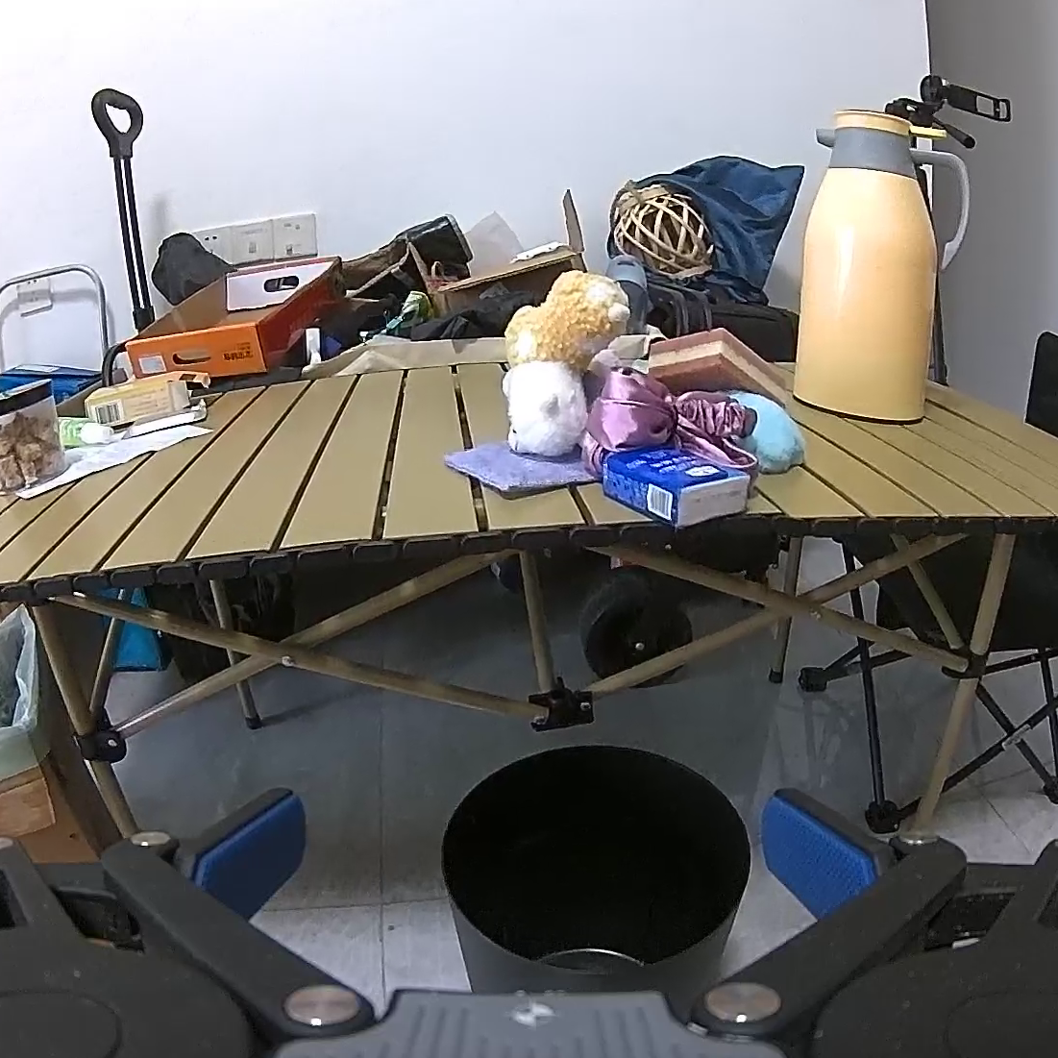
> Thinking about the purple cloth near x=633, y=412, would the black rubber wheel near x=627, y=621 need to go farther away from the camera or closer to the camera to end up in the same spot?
Closer.
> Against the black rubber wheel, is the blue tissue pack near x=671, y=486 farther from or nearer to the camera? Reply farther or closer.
Closer.
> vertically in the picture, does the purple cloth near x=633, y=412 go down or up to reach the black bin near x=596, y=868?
Down.
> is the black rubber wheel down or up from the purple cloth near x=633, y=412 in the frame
Down.
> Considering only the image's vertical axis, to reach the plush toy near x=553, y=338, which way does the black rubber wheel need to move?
Up.
